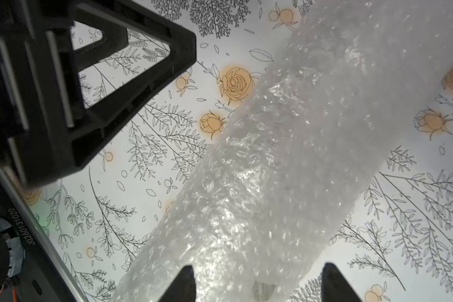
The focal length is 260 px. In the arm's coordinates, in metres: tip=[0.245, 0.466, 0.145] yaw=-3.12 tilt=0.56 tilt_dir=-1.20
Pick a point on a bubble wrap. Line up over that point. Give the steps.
Bubble wrap: at (405, 7)
Going straight down, the gripper lands at: (274, 236)
Offset right in the picture ≈ 0.066 m
Offset up in the picture ≈ 0.112 m
Picture right, in the arm's axes = (cos(yaw), sin(yaw)) = (cos(-3.12), sin(-3.12)) = (-1.000, -0.022)
Picture up, in the arm's axes = (-sin(yaw), cos(yaw)) = (0.022, -1.000)
Move = offset right × picture right + offset up × picture up = 0.066 × (-1.000, -0.022) + 0.112 × (0.022, -1.000) = (-0.064, -0.113) m
Target = tip + move = (0.245, 0.466) + (-0.064, -0.113) = (0.181, 0.353) m
Distance to move = √((-0.064)² + (-0.113)²) = 0.130 m
Lined up already (within 0.02 m)? 0.130 ≥ 0.02, so no
